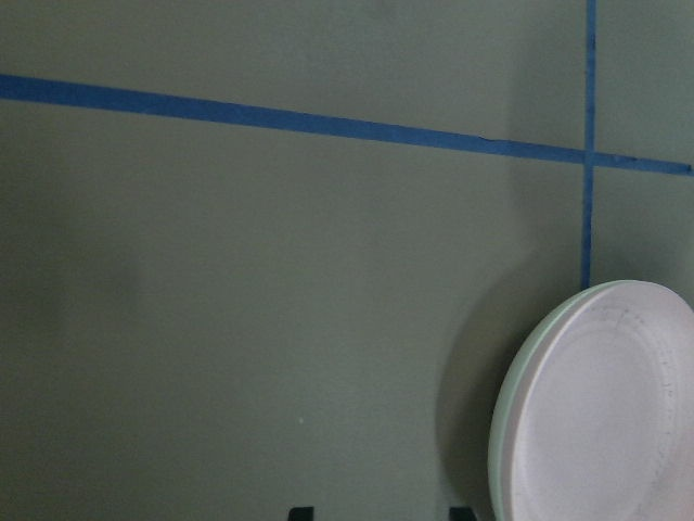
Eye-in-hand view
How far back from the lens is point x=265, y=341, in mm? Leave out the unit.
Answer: 264
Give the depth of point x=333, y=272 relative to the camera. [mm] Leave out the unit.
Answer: 279
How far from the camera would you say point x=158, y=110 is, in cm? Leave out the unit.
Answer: 23.4
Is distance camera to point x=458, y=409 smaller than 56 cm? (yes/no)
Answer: Yes
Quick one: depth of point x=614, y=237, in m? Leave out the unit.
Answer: 0.381
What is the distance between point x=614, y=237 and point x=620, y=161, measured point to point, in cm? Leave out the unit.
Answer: 5.7
